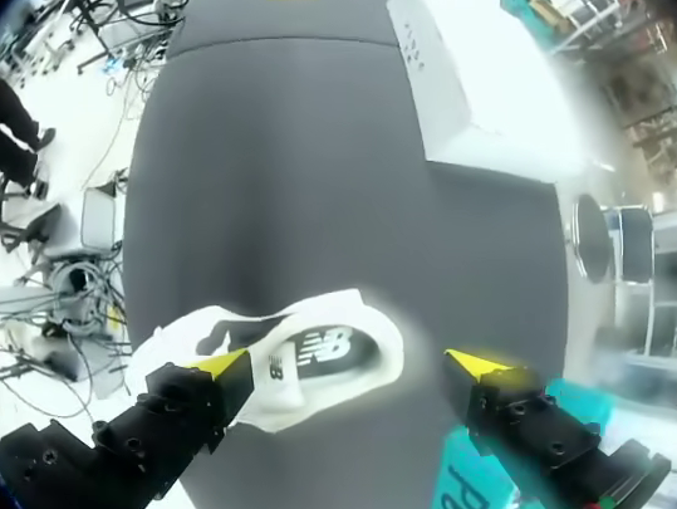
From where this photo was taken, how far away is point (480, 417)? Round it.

6 centimeters.

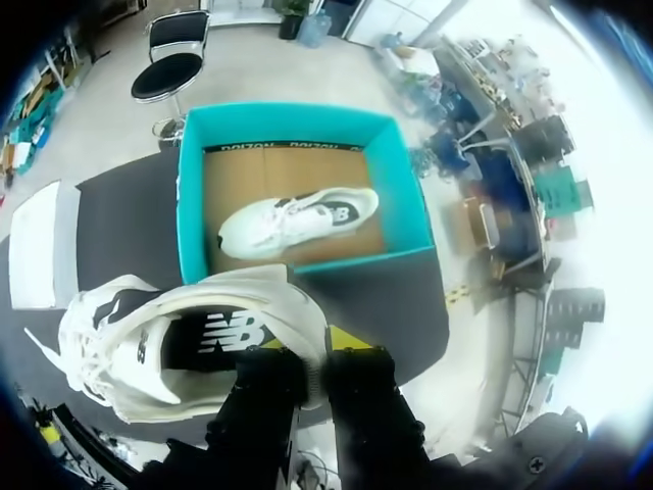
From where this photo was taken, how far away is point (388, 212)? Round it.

47 centimeters.

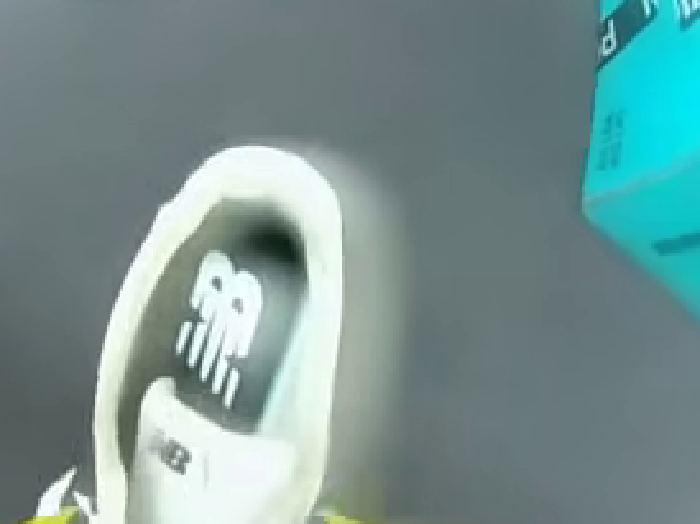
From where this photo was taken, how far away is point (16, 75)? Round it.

25 centimeters.

